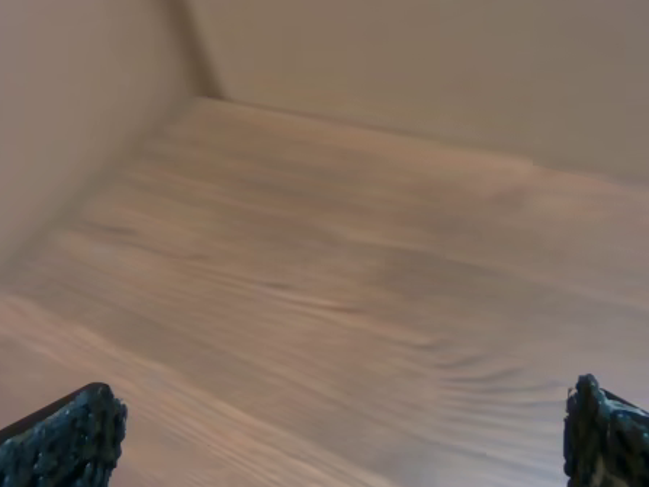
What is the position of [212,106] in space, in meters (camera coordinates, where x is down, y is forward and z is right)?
(-0.207, 0.724, -0.169)

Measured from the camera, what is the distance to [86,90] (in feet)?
1.941

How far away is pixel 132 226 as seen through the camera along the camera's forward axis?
0.576 metres

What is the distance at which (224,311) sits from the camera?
1.535 ft

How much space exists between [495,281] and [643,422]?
1.230 ft

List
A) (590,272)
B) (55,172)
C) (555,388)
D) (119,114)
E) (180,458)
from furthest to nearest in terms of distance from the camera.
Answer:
1. (119,114)
2. (55,172)
3. (590,272)
4. (180,458)
5. (555,388)

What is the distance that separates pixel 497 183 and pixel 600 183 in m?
0.106

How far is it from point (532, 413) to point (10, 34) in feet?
2.017

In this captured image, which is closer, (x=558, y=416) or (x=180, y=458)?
(x=558, y=416)

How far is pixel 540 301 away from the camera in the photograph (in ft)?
1.342

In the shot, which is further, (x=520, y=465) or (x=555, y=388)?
(x=555, y=388)

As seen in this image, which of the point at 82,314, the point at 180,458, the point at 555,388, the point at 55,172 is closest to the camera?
the point at 555,388

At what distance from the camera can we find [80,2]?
0.558 m

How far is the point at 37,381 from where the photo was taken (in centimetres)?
45.6

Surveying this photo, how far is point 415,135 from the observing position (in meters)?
0.585

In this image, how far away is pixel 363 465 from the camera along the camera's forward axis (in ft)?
1.149

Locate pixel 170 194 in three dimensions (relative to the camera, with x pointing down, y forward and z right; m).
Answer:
(-0.062, 0.603, -0.193)

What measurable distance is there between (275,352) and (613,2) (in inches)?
16.39

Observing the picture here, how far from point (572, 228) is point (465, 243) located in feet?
0.348

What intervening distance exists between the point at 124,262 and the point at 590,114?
1.695 ft

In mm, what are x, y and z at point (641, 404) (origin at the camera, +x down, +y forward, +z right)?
(121, 338, 237)

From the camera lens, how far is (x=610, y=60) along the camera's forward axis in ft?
1.345

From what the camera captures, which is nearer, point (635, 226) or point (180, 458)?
point (180, 458)
